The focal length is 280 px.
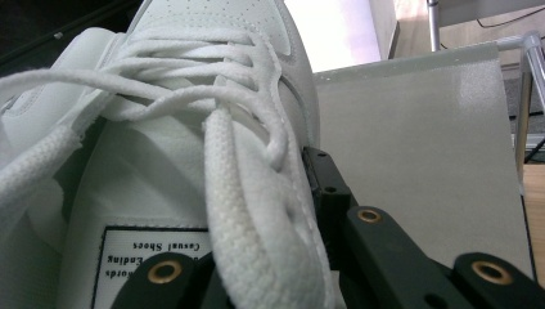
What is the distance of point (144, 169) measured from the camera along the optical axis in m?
0.096

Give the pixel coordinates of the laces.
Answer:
(228,195)

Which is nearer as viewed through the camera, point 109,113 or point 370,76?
point 109,113

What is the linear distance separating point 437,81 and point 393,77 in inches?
1.71

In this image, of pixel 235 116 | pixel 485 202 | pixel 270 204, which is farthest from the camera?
pixel 485 202

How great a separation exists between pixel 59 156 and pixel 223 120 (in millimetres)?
47

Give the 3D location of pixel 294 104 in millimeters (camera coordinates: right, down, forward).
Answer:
(10, -22, 121)

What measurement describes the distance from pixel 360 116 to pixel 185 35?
193 millimetres

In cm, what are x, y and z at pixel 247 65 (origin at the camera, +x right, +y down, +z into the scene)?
(-0.9, -3.3, 10.3)

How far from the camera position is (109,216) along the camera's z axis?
9.4 cm

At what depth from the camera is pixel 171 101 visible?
0.091 meters

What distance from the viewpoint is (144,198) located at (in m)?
0.095

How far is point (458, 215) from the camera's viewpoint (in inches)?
6.36

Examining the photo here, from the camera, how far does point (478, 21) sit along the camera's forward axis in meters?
1.788

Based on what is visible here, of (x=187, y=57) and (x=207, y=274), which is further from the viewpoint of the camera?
(x=187, y=57)

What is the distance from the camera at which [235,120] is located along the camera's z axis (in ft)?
0.275

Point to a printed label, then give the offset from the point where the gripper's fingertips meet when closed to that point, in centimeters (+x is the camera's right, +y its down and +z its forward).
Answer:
(151, 247), offset (-4.8, 2.2, -2.2)

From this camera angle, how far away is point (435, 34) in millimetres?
1472

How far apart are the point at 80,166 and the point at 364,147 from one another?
19.9cm
